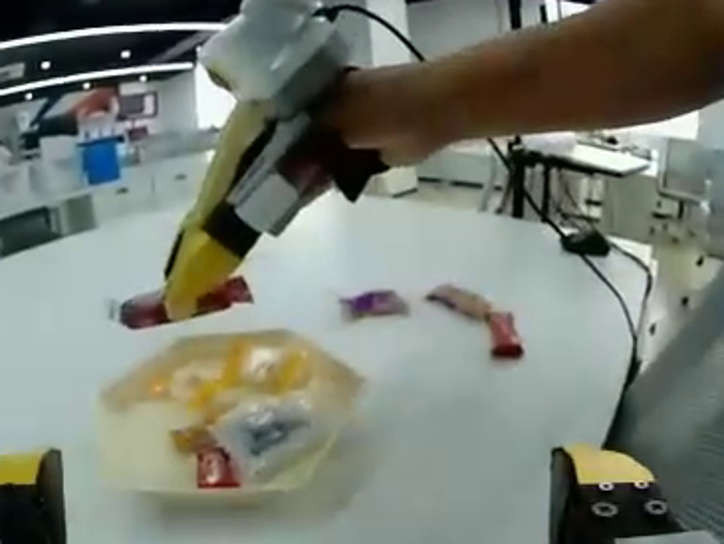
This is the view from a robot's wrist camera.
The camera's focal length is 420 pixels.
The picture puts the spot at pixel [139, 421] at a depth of 29.7 centimetres.
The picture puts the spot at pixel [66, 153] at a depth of 196.1 centimetres.
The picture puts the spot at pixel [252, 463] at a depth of 25.5 centimetres.
